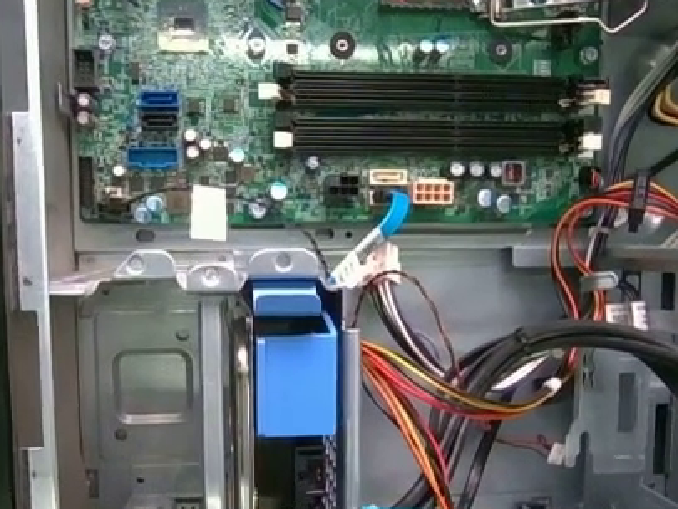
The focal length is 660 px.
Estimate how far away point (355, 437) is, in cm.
18.4
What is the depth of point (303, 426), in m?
0.17
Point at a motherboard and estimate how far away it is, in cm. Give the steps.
Position in the image: (297, 56)
Opposite edges: (72, 61), (596, 61)
Apparent span = 596 − 72 = 524 px
Physical span ≈ 24.3 cm
Distance from the camera = focal length × physical span ÷ apparent span = 660 × 24.3 ÷ 524 = 30.6 cm
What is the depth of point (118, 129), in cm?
29.4
